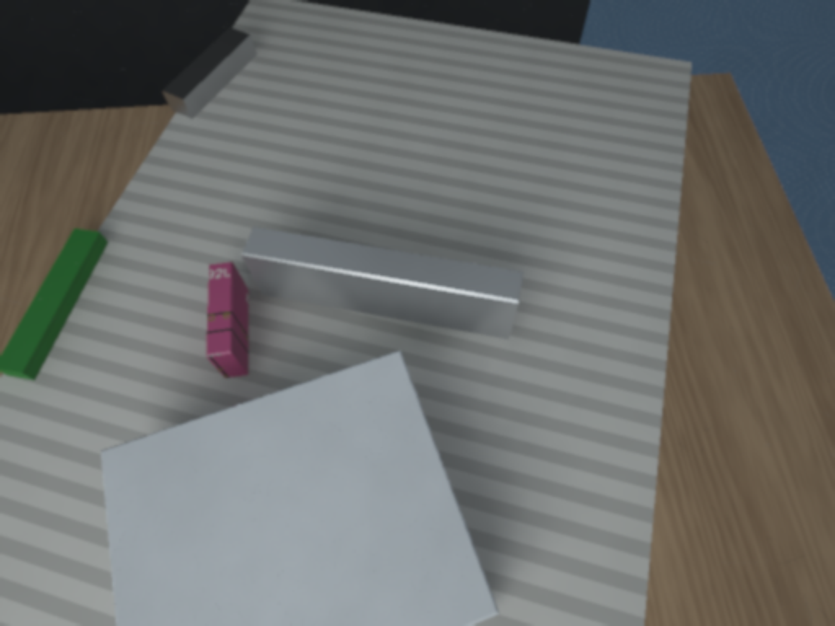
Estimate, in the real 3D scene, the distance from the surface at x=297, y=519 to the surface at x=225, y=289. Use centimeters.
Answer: approximately 12.4 centimetres
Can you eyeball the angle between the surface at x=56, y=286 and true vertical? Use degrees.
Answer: approximately 90°
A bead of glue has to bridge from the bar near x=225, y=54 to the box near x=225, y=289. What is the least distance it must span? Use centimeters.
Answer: approximately 14.4 centimetres
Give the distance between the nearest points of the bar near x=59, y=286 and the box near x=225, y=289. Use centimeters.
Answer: approximately 8.2 centimetres
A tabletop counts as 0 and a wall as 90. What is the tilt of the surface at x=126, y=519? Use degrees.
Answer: approximately 0°
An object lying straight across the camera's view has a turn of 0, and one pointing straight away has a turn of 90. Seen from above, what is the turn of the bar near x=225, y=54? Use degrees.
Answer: approximately 61°
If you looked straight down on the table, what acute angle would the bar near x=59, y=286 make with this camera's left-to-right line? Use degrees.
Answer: approximately 79°
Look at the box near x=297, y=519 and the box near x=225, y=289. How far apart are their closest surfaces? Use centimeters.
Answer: approximately 3.2 centimetres
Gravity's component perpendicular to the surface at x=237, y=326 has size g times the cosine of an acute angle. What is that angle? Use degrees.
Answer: approximately 88°
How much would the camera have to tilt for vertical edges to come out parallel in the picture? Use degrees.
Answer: approximately 62°
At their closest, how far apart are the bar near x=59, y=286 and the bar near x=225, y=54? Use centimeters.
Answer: approximately 10.6 centimetres
